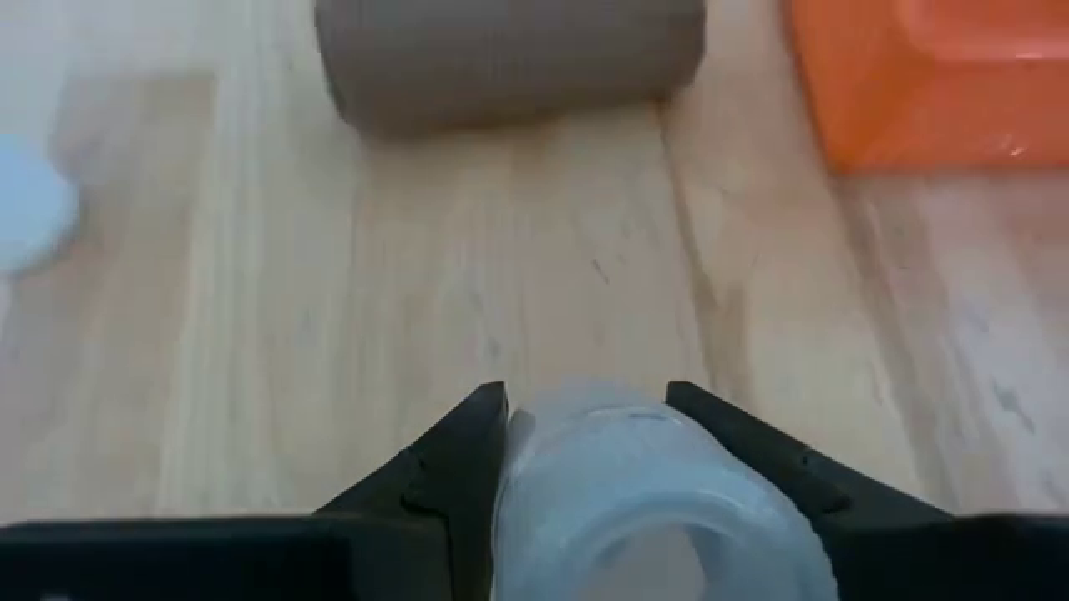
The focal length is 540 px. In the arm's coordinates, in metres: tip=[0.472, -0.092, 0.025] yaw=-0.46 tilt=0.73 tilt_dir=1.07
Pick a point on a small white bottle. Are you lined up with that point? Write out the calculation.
Small white bottle: at (650, 494)
Going straight down, the gripper lands at: (575, 424)
Offset right in the image: about 0.003 m
Offset up in the image: about -0.020 m
Image right, in the arm's axes = (cos(yaw), sin(yaw)) = (cos(-0.46), sin(-0.46)) = (0.896, -0.444)
Image up, in the arm's axes = (-sin(yaw), cos(yaw)) = (0.444, 0.896)
Move = offset right * image right + offset up * image up = 0.003 * (0.896, -0.444) + (-0.020) * (0.444, 0.896) = (-0.006, -0.019) m
Target = tip + move = (0.472, -0.092) + (-0.006, -0.019) = (0.466, -0.111) m
Distance to move = sqrt((-0.006)^2 + (-0.019)^2) = 0.01992 m
Lined up (within 0.02 m)? 0.01992 < 0.02, so yes
